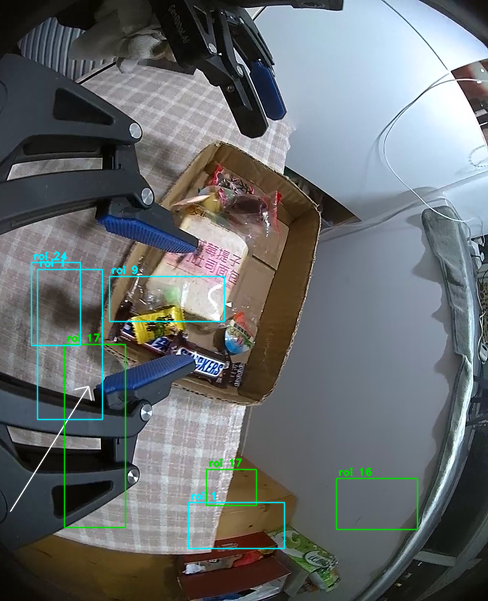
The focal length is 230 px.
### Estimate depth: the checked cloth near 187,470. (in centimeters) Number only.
21.4

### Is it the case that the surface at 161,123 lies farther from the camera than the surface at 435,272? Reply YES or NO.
NO

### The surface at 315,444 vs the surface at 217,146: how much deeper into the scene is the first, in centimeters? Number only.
37.4

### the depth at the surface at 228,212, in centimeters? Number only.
23.8

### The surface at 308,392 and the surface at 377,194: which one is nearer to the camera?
surface at 377,194

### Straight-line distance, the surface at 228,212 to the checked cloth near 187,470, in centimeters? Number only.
30.1

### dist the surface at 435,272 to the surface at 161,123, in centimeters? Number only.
65.3

